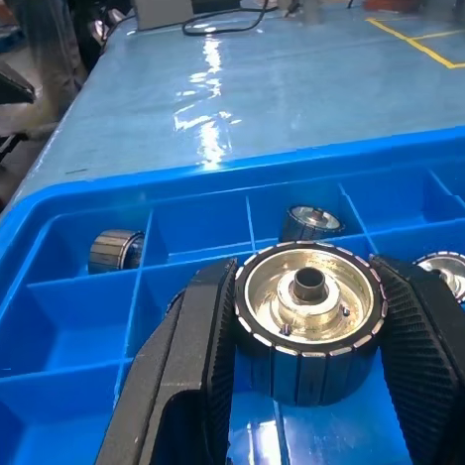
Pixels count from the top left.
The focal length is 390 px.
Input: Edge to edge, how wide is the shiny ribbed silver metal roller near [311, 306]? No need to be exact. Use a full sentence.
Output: The real width of the shiny ribbed silver metal roller near [311, 306] is roughly 3 centimeters.
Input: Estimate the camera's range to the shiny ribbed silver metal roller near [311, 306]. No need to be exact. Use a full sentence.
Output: Along the camera's viewing axis, the shiny ribbed silver metal roller near [311, 306] is 8 centimeters out.
